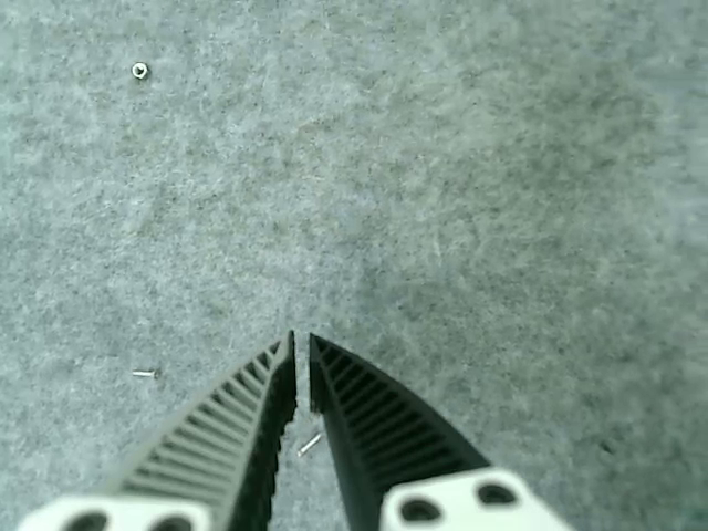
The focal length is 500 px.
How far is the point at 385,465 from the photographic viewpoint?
0.08 meters

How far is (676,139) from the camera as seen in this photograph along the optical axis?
0.14m

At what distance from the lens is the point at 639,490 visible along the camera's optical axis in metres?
0.14

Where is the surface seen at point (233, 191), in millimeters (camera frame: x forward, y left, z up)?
(151, 33, 21)

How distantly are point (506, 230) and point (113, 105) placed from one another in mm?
125

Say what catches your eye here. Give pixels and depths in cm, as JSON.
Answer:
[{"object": "small screw", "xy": [139, 72], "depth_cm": 15.8}]

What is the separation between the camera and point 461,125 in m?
0.15

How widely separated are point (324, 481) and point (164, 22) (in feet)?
0.48

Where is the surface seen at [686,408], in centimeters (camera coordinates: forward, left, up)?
(13.7, -9.3, -4.0)

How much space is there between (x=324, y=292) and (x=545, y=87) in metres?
0.09

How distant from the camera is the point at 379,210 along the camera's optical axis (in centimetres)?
14.6

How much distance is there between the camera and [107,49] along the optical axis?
0.16 m

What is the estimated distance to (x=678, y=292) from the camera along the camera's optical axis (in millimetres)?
139

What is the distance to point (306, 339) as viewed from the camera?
0.14 m

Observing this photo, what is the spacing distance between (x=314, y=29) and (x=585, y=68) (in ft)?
0.27
